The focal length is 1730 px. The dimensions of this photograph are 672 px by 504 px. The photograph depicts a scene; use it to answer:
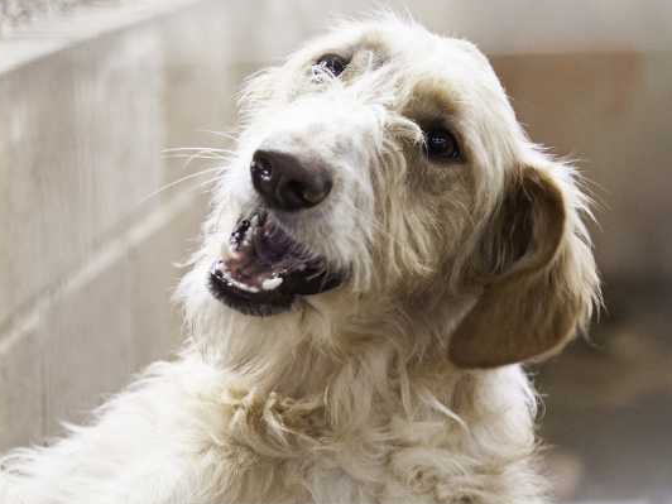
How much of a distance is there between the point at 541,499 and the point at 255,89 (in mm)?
720

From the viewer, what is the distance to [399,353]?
6.79 ft

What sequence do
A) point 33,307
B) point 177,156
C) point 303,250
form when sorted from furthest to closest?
point 177,156, point 33,307, point 303,250

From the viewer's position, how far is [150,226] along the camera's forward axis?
13.1 ft

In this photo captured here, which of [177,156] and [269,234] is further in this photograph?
[177,156]

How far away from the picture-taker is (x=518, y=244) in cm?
217

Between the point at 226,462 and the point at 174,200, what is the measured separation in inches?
88.0

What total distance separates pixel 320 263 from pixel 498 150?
1.01 feet

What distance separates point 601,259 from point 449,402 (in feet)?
9.78

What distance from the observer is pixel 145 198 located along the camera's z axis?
3.72 metres

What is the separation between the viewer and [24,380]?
3.07 m

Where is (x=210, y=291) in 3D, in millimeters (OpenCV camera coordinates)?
(-147, 46, 2023)

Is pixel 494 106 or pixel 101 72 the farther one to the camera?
pixel 101 72

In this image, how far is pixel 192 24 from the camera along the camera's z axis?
13.8 feet

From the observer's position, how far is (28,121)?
3.07m

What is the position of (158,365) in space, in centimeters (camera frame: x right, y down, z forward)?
(-23, 15, 224)

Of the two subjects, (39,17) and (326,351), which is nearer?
(326,351)

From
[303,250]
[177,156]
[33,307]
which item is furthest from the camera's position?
[177,156]

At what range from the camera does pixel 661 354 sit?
22.0 ft

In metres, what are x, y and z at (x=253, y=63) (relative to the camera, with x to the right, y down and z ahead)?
(-0.22, -0.51, 4.67)

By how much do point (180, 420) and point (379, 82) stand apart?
0.49 meters

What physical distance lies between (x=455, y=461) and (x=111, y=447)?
0.43 meters

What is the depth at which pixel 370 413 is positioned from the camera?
201 cm
